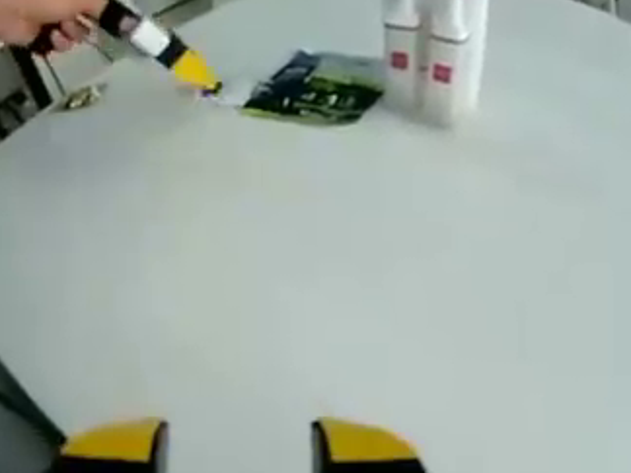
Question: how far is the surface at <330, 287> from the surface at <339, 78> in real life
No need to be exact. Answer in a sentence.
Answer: As the crow flies, the surface at <339, 78> to the surface at <330, 287> is 25 cm.

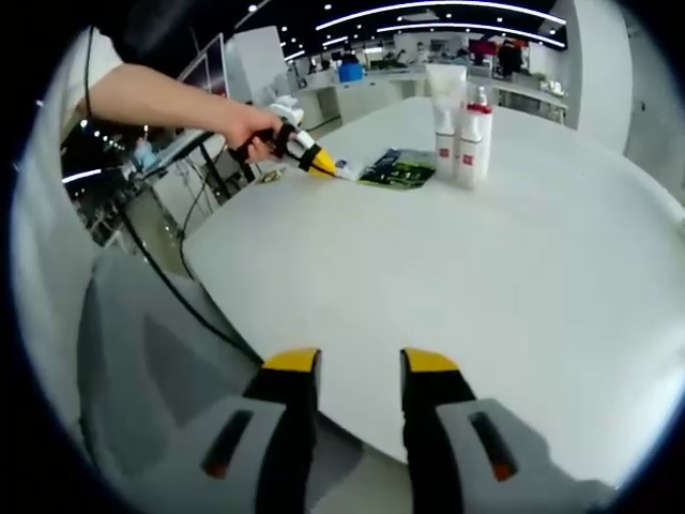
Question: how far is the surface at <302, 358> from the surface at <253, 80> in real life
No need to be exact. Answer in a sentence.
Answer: As the crow flies, the surface at <253, 80> to the surface at <302, 358> is 494 cm.

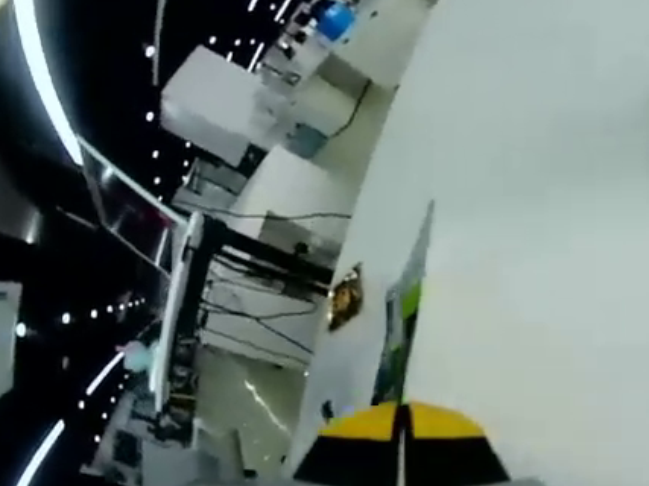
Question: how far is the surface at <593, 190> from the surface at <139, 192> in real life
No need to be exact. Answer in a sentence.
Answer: As the crow flies, the surface at <139, 192> to the surface at <593, 190> is 48 cm.

